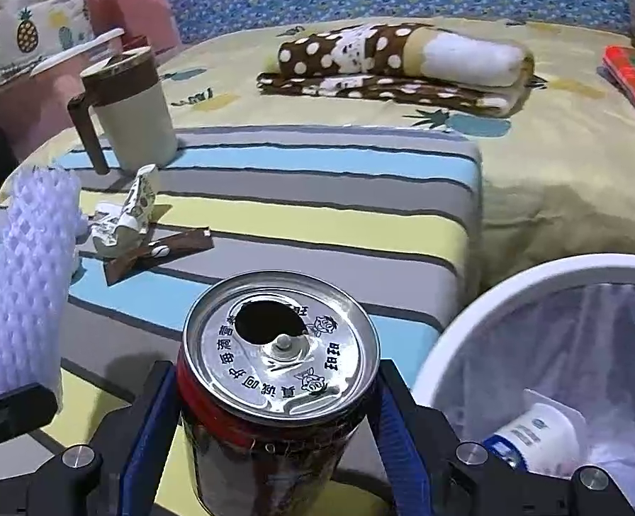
depth at the point at column 110, row 200 - 43.5 cm
more remote of the point at column 461, row 409 and the point at column 242, row 3 - The point at column 242, row 3
the point at column 581, row 25–the point at column 242, row 3 distance - 116.7 cm
the point at column 581, row 25 distance from viewpoint - 105.5 cm
the point at column 110, row 200 distance from the point at column 179, row 195 - 9.2 cm
